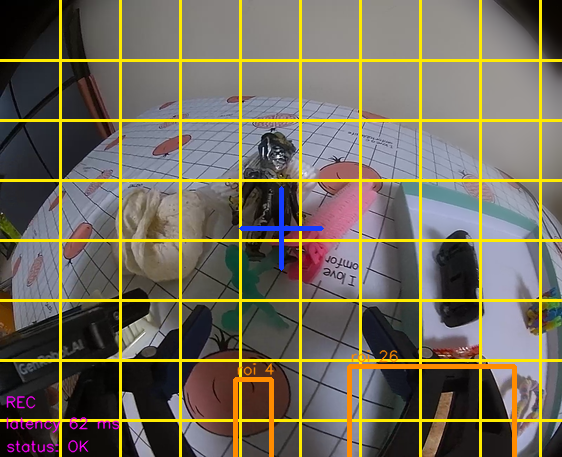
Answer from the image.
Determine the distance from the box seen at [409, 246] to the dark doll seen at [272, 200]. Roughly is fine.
Approximately 0.10 metres.
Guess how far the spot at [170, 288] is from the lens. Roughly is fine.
About 0.15 metres.
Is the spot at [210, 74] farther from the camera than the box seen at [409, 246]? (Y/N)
Y.
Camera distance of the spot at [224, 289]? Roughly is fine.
0.15 metres or so.
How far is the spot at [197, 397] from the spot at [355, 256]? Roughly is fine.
About 0.15 metres.
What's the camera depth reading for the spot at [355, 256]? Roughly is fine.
Somewhere near 0.16 metres.
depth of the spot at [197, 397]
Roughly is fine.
0.11 metres, roughly.
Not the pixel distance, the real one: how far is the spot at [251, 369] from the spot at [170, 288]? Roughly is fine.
Just about 0.09 metres.
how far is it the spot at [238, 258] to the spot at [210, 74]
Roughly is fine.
Just about 0.58 metres.
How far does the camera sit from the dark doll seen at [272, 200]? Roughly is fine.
I'd estimate 0.14 metres.
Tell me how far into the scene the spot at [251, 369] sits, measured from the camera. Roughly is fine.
I'd estimate 0.12 metres.
